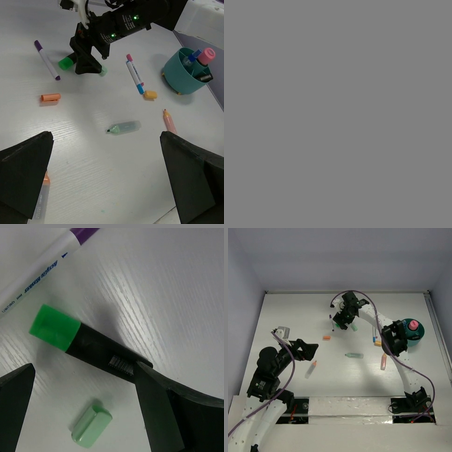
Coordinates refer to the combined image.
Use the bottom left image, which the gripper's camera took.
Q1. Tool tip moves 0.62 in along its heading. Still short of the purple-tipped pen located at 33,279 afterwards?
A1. Yes.

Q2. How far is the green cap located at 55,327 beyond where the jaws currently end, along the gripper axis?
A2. 0.5 in.

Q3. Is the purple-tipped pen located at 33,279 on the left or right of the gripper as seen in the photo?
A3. Left.

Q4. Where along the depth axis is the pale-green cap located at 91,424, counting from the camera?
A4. 6.5 in.

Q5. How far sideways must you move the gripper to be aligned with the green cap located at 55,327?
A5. Left by 0.8 in.

